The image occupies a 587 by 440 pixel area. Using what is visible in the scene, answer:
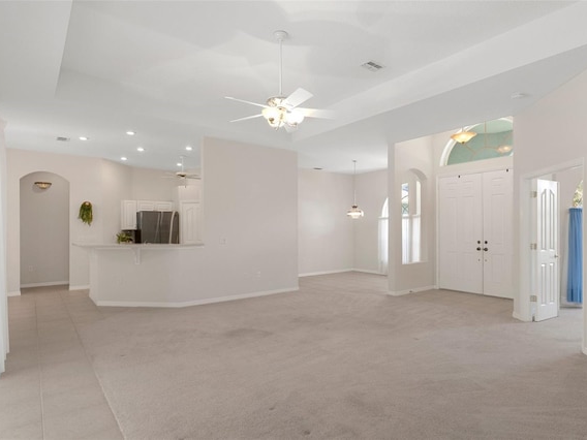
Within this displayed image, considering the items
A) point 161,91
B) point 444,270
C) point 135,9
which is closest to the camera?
point 135,9

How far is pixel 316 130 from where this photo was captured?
6.58 meters

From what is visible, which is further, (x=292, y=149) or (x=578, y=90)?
(x=292, y=149)

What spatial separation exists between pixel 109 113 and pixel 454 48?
4.85 m

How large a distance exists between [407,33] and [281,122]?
1.64m

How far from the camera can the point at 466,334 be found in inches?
181

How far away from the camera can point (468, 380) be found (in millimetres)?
3200

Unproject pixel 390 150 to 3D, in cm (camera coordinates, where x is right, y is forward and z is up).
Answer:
(198, 726, 143)

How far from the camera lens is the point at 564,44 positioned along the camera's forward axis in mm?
3369

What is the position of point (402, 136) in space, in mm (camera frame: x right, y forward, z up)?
(2034, 6610, 1549)

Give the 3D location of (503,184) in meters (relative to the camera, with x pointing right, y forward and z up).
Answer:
(4.07, 6.81, 0.69)

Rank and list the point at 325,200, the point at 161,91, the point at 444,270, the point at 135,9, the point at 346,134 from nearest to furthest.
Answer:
the point at 135,9 < the point at 161,91 < the point at 346,134 < the point at 444,270 < the point at 325,200

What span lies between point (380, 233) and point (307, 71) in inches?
268

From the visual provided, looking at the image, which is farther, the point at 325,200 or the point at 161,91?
the point at 325,200

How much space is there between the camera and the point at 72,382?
3318 millimetres

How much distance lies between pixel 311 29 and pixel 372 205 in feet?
25.4

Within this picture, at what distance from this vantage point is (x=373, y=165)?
997 centimetres

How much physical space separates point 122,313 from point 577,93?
6.99m

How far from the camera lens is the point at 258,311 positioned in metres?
5.99

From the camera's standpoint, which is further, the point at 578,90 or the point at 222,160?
the point at 222,160

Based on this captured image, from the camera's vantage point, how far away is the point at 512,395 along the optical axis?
2.91 meters

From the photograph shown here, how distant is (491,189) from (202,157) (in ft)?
18.7

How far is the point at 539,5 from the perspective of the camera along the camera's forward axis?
330cm
